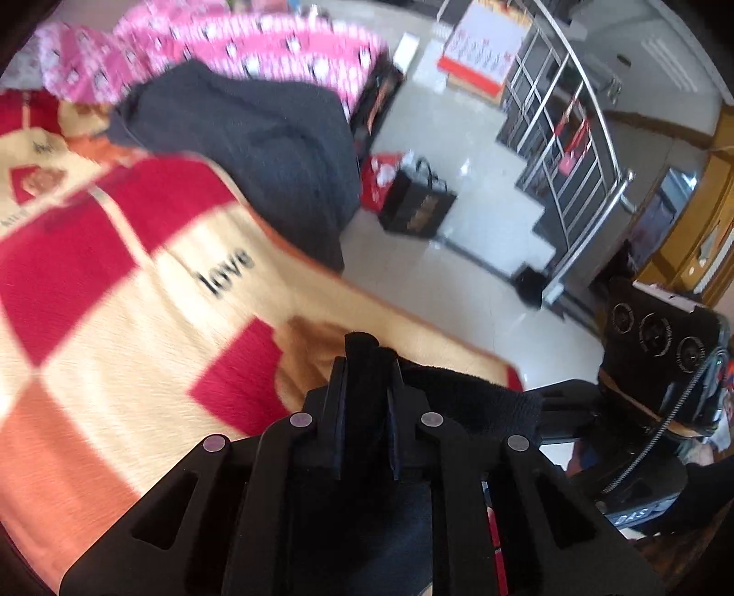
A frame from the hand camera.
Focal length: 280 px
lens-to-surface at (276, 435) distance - 2.9 inches.
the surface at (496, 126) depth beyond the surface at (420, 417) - 47.9 inches.
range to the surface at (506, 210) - 62.0 inches.
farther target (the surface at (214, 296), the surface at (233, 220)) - The surface at (233, 220).
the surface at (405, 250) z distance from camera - 61.6 inches.
